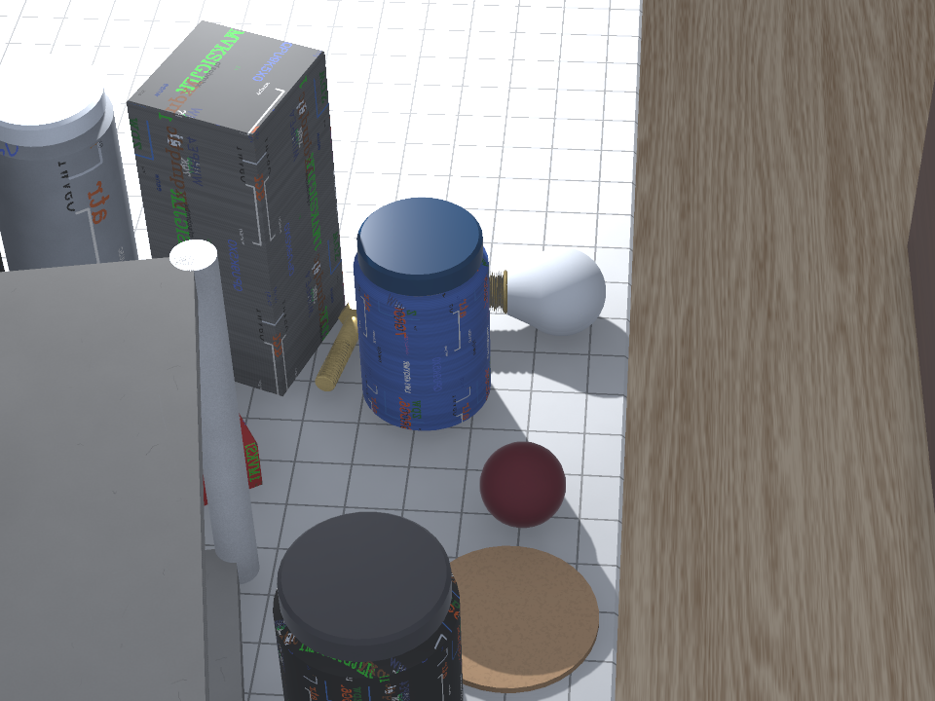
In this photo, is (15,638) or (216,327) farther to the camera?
(216,327)

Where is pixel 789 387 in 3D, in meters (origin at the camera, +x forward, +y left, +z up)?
(2.124, -0.324, -0.037)

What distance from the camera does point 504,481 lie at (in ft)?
3.515

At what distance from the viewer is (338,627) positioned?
89.1cm

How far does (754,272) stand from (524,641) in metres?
1.262

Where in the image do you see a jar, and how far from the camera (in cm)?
(423, 313), 108.4 cm

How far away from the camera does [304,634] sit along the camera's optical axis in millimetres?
895

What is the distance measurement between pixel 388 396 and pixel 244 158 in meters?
0.159

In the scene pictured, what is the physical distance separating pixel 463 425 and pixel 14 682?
428 mm

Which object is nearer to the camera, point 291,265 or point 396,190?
point 291,265

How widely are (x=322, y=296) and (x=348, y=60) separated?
0.269 meters

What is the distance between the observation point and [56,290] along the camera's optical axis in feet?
3.019

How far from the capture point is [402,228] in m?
1.098

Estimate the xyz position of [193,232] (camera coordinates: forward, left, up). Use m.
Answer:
(1.113, 0.145, 0.062)

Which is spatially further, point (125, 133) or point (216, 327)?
point (125, 133)

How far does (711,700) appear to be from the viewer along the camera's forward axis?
1.846m

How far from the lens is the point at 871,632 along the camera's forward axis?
189.7cm

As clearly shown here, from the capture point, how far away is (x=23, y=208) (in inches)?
45.94

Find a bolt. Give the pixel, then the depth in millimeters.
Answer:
[339,350], 1179 millimeters
